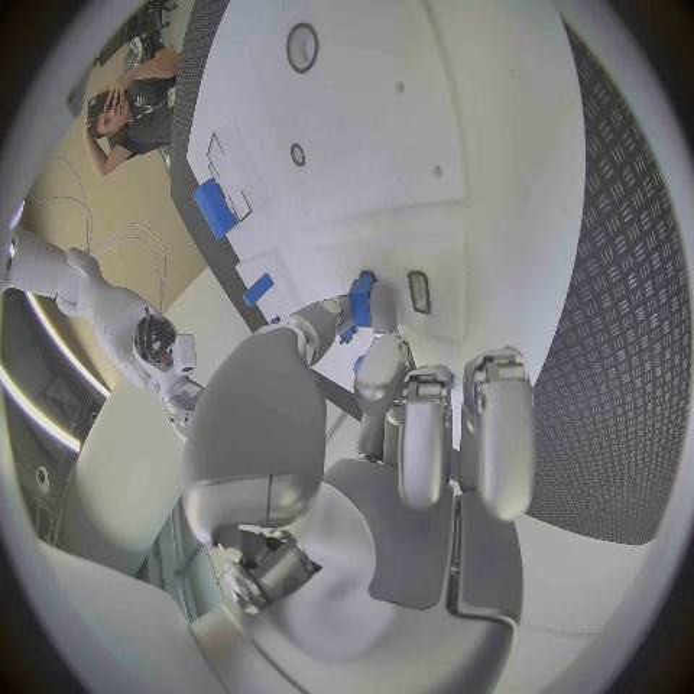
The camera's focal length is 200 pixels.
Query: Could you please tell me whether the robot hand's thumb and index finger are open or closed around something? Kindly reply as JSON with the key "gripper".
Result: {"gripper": "closed"}
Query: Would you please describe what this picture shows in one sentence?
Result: A fisheye view shows a gray robotic hand pinching a blue piece over a white surface with shaped cutouts, with a person and a white robot arm off to the left.
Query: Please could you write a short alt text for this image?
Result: A robotic hand works with blue pieces on a white board, seen through a wide-angle lens.
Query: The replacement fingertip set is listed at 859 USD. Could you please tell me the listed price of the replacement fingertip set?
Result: 859 USD
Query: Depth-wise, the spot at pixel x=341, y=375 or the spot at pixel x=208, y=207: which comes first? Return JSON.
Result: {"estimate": "spot at pixel x=208, y=207"}
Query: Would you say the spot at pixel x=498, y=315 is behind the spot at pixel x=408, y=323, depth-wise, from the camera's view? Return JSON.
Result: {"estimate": false}
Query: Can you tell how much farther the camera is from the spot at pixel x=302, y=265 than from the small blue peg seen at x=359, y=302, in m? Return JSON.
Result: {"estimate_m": 0.06}
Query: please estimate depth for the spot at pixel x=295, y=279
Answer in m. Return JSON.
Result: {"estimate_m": 0.20}
